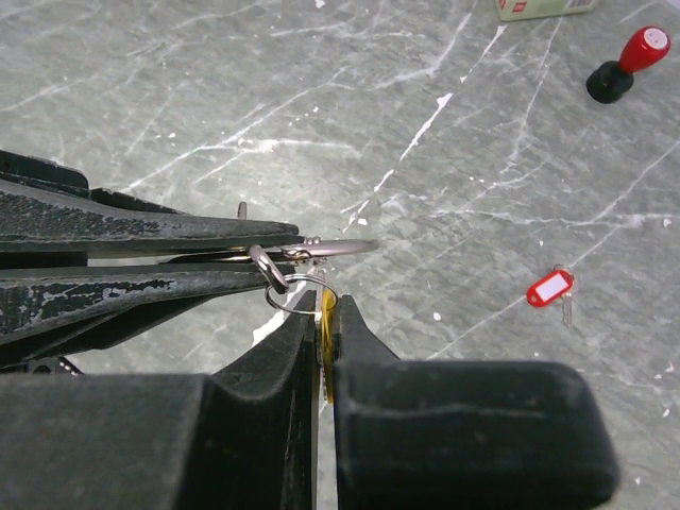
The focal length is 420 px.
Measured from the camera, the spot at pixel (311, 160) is 41.4 centimeters away.
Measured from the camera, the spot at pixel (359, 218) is 40.2 centimeters away.
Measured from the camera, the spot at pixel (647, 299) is 40.4 centimeters away.
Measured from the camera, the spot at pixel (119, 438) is 3.1 centimeters away.
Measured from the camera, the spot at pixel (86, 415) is 3.2 centimeters away.
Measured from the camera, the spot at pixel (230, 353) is 36.2 centimeters away.
